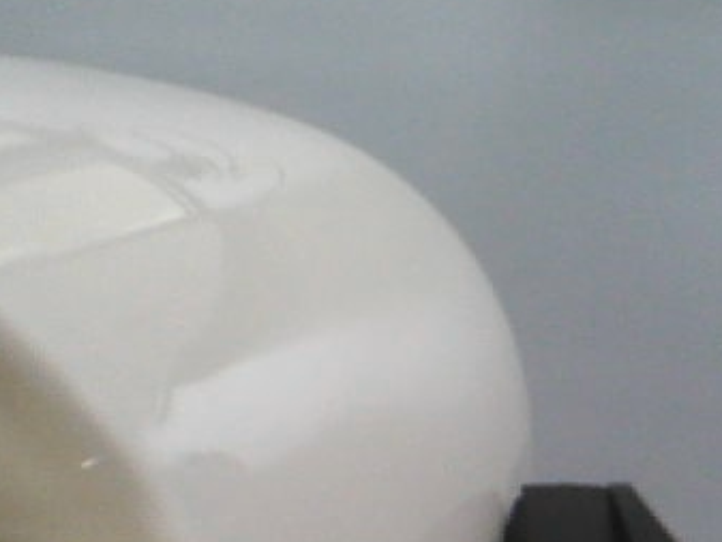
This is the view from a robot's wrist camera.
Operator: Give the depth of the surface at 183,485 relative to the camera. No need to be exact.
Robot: 0.09 metres
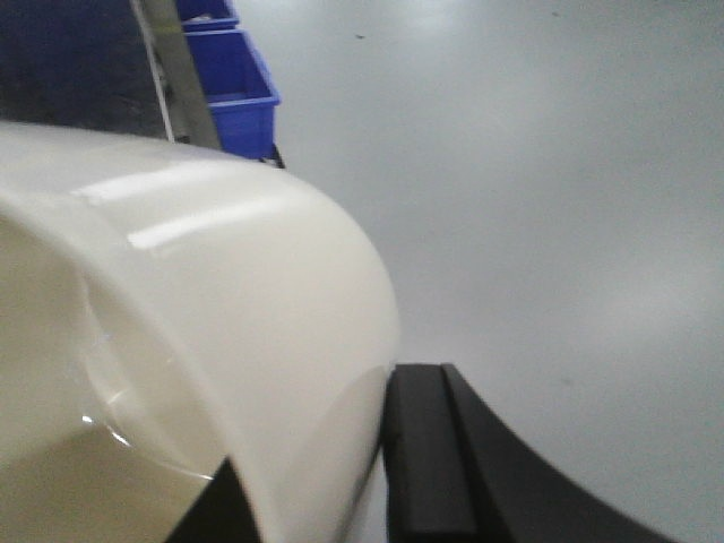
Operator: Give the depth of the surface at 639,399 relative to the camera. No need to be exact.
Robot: 1.21 metres
